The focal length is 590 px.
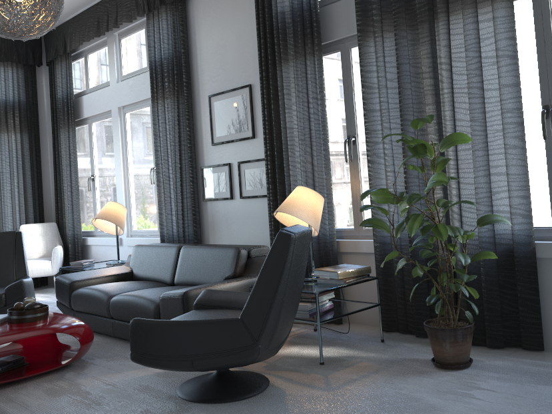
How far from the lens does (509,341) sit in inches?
136

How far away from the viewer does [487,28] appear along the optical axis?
340cm

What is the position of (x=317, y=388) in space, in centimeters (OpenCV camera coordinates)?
(21, 90, 300)

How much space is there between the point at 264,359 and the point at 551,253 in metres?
1.69

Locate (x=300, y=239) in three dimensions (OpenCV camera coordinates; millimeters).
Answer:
(119, 154, 2856)

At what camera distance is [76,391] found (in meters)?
3.21

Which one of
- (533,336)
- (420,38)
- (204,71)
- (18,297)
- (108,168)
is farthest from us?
(108,168)

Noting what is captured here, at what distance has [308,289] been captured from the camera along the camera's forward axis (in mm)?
3500

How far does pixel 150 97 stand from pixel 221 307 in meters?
3.43

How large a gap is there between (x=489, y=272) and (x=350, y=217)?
121 centimetres

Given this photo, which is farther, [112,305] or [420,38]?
[112,305]

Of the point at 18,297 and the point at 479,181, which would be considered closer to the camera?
the point at 479,181

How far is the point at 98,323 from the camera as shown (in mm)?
4460

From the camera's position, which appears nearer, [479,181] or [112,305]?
[479,181]

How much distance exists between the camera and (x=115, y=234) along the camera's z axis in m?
5.83

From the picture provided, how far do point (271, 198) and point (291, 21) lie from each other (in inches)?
54.4

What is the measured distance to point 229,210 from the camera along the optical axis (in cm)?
531

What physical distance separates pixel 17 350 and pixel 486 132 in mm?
3415

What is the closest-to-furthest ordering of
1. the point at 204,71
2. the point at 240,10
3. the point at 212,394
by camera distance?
1. the point at 212,394
2. the point at 240,10
3. the point at 204,71

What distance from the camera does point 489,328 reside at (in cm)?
345

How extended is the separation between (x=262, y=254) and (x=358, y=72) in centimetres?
150

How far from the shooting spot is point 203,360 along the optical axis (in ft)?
8.94

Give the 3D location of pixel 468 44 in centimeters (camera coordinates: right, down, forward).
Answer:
(113, -96, 342)
